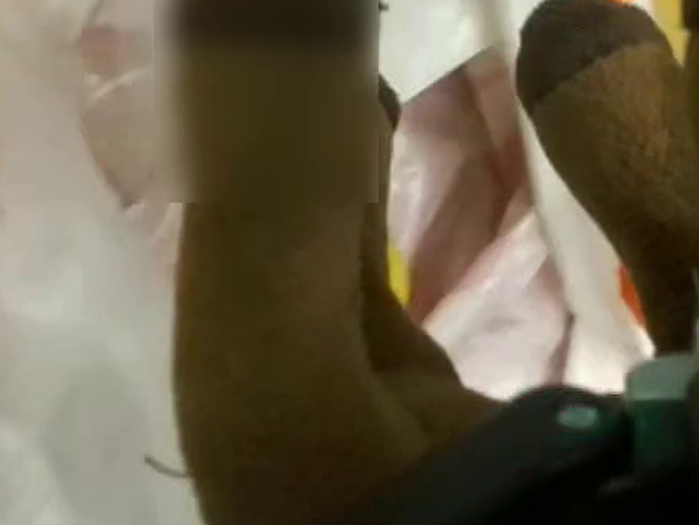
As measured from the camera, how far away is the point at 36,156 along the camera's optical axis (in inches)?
10.04

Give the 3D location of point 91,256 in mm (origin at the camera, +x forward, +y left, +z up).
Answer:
(253, 52, 2)

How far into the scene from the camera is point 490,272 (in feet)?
1.312

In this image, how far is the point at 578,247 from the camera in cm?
40.7

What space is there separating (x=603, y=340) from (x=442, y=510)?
1.078 feet

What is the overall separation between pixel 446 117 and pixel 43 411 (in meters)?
0.202

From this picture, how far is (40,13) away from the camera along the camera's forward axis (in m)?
0.235

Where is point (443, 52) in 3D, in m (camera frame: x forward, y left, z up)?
(0.364, -0.030, 0.067)

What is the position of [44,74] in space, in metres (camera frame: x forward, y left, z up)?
(0.248, 0.061, 0.039)

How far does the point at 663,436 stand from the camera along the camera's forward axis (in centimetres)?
11.8

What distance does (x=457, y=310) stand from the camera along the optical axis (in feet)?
1.293

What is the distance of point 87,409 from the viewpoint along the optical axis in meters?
0.251

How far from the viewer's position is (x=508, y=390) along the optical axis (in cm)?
41.6

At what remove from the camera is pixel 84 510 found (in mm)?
255
